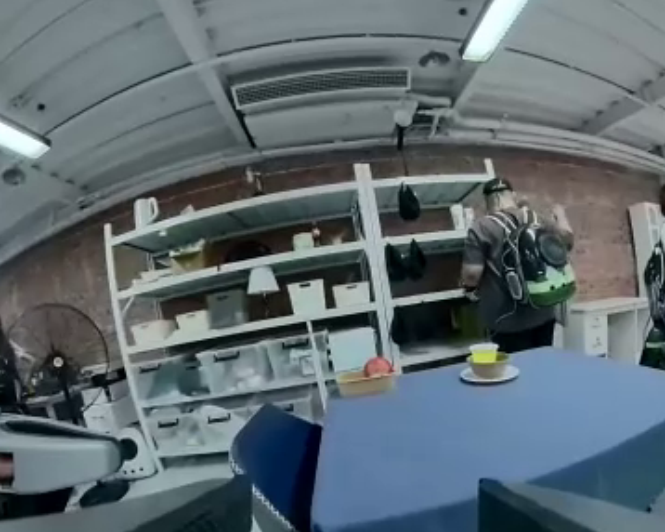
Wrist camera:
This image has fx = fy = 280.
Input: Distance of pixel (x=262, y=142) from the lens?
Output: 99.1 in
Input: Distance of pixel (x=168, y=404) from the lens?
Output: 66.9 in
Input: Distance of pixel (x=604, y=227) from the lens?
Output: 106.6 in
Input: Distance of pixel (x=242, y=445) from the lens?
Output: 17.4 in
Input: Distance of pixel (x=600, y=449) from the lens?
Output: 8.8 in
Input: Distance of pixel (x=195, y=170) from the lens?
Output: 103.9 in
